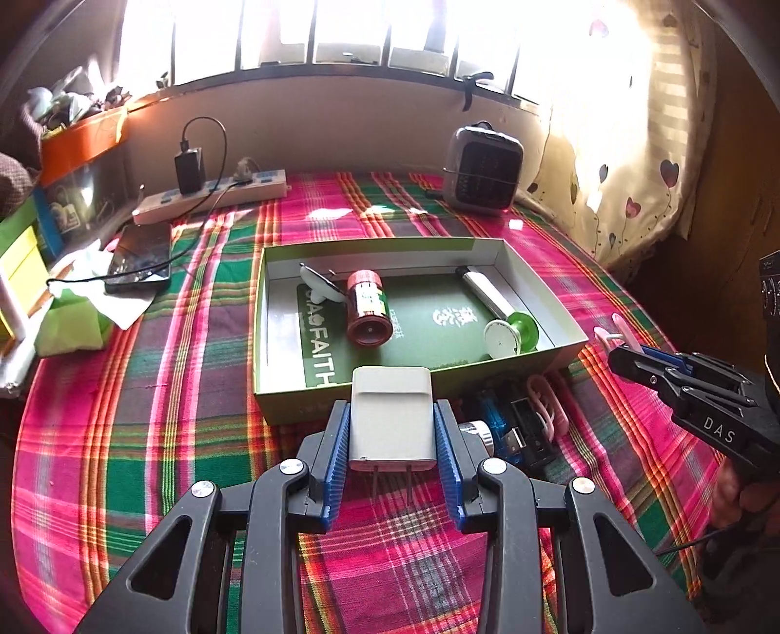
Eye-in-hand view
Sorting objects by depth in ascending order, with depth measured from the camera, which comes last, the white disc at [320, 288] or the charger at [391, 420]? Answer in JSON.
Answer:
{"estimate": "the white disc"}
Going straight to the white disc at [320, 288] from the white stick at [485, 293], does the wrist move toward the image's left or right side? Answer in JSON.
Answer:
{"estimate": "left"}
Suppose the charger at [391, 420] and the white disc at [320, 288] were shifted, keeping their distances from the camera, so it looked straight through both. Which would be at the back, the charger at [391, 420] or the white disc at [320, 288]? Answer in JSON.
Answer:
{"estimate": "the white disc"}
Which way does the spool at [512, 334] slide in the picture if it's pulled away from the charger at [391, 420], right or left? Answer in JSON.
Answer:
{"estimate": "right"}
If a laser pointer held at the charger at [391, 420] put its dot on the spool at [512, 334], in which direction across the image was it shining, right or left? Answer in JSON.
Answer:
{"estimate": "right"}
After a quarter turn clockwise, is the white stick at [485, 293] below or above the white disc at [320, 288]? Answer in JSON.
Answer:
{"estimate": "below"}
